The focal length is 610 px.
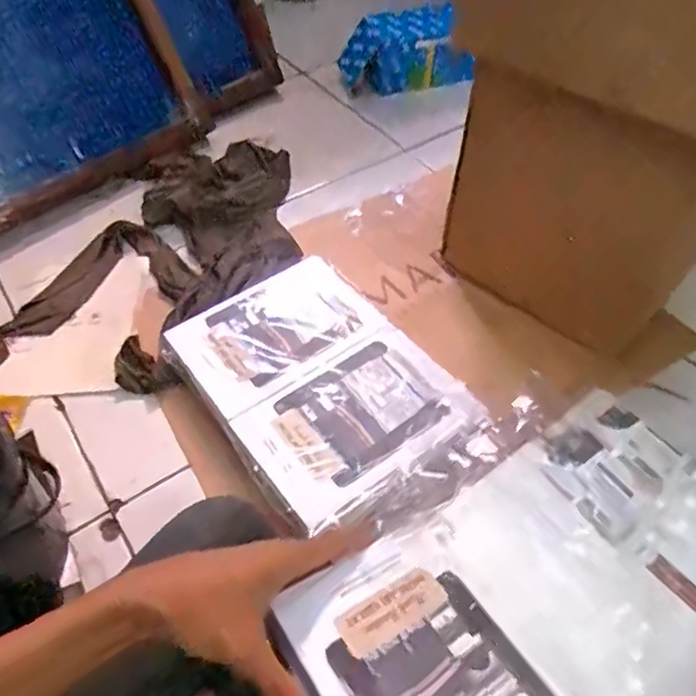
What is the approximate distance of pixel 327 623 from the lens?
0.389m

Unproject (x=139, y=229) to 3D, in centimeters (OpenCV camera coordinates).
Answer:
(-27.5, -15.6, 80.6)

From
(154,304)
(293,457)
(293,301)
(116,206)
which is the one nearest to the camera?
(293,457)

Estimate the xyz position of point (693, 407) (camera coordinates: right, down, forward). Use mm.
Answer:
(360, 63, 634)

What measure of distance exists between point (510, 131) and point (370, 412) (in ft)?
1.295

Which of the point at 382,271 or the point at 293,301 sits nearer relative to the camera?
the point at 293,301

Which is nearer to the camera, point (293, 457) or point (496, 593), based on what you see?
point (496, 593)

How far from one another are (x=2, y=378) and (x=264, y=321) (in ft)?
0.997

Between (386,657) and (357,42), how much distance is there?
0.935m

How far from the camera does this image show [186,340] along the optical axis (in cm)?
64.0

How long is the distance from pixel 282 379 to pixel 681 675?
0.407m

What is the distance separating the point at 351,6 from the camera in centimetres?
96.5

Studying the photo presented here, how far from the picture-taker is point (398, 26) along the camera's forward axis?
0.986 m

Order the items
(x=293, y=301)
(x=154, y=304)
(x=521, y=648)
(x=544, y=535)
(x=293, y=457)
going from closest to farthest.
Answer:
1. (x=521, y=648)
2. (x=544, y=535)
3. (x=293, y=457)
4. (x=293, y=301)
5. (x=154, y=304)

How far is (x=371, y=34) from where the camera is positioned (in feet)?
3.266

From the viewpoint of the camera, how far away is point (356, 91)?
1069mm

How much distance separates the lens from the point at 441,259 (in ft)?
2.586

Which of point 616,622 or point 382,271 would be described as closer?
point 616,622

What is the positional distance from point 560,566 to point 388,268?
0.439 meters

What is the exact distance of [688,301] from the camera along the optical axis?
37.71 inches

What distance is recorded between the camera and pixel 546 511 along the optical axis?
49.2cm

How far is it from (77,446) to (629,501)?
518 millimetres

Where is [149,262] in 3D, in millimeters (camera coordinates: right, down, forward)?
(-254, -109, 780)
